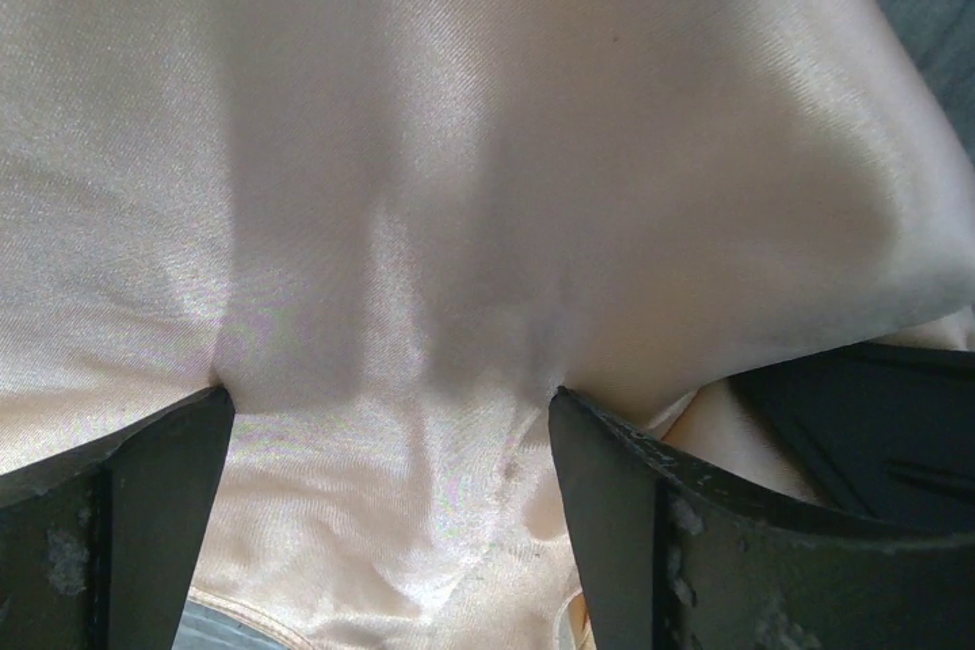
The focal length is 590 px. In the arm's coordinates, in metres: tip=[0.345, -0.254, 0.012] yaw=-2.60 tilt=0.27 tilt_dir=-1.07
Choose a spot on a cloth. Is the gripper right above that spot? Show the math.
Cloth: at (387, 210)
Spot straight below the gripper: (384, 397)
Gap right in the image ≈ 0.001 m
Gap up in the image ≈ 0.052 m
Image right, in the arm's axes = (cos(yaw), sin(yaw)) = (cos(-2.60), sin(-2.60)) = (-0.857, -0.516)
Image up, in the arm's axes = (-sin(yaw), cos(yaw)) = (0.516, -0.857)
Move = gap right × image right + gap up × image up = 0.001 × (-0.857, -0.516) + 0.052 × (0.516, -0.857) = (0.026, -0.045) m
Goal = tip + move = (0.345, -0.254) + (0.026, -0.045) = (0.371, -0.299) m
Length of the move = √(0.026² + (-0.045)²) = 0.052 m
Lined up (within 0.02 m)? 0.052 ≥ 0.02, so no
